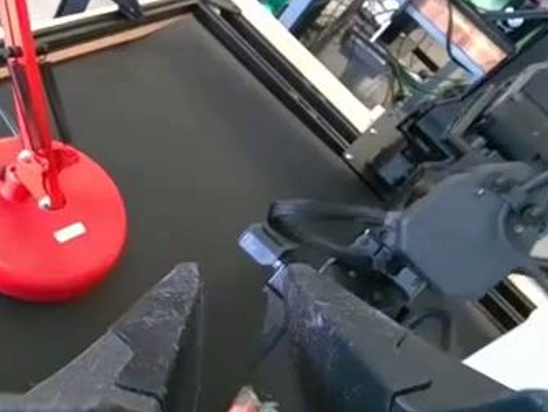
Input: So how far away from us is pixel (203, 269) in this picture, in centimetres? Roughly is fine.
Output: 51 cm
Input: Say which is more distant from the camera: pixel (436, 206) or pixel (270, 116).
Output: Pixel (270, 116)
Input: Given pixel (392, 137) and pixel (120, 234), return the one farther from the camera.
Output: Pixel (392, 137)
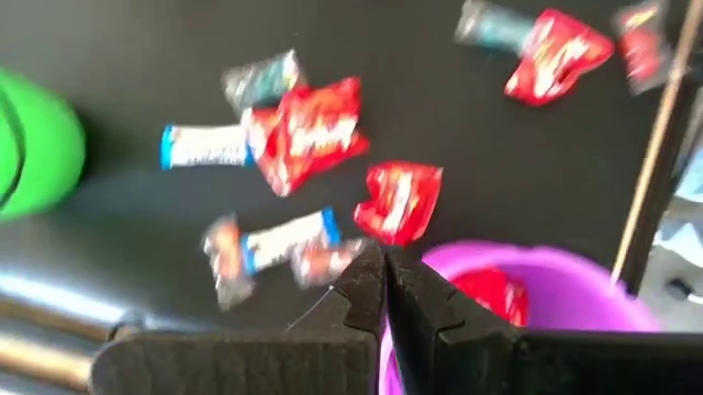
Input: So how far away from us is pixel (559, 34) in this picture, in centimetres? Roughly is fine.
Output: 31 cm
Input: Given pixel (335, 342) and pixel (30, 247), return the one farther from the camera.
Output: Pixel (30, 247)
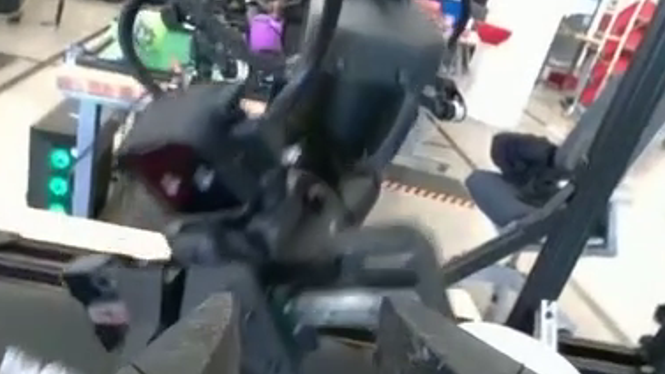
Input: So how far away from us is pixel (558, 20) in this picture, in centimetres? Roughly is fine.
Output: 526 cm
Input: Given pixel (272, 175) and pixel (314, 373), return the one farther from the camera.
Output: Pixel (314, 373)
